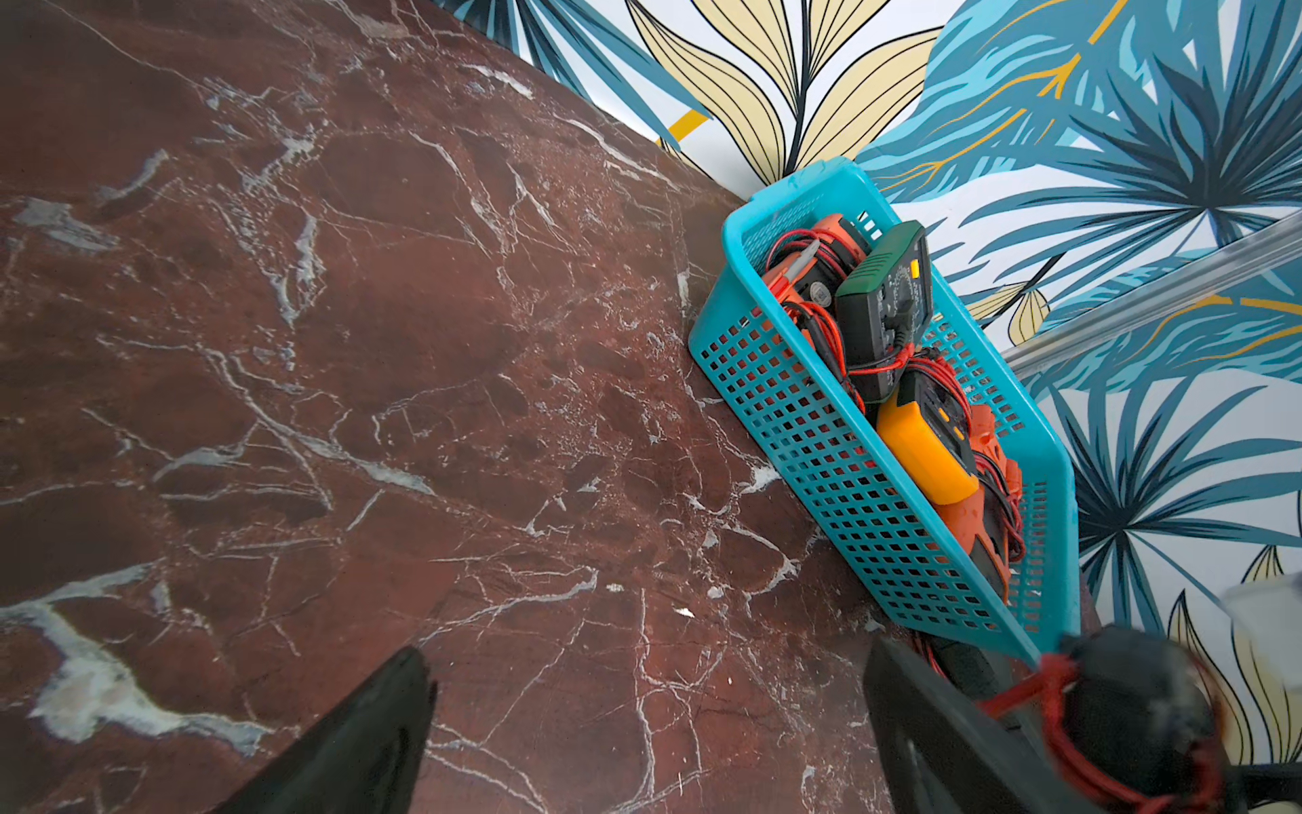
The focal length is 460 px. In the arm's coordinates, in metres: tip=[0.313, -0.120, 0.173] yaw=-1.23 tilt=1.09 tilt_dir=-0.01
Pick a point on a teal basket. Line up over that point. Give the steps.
Teal basket: at (820, 442)
Where the gripper would land: (462, 671)
Gap right in the image: about 0.193 m
Gap up in the image: about 0.128 m
Image right, in the arm's axes = (cos(yaw), sin(yaw)) = (cos(-1.23), sin(-1.23)) = (0.334, -0.942)
Image up, in the arm's axes = (-sin(yaw), cos(yaw)) = (0.942, 0.334)
Move = gap right * image right + gap up * image up = 0.193 * (0.334, -0.942) + 0.128 * (0.942, 0.334) = (0.185, -0.139) m
Goal = tip + move = (0.313, -0.120) + (0.185, -0.139) = (0.498, -0.259) m
Length of the move = sqrt(0.185^2 + (-0.139)^2) = 0.231 m
Lined up before moving (within 0.02 m)? 0.231 >= 0.02, so no
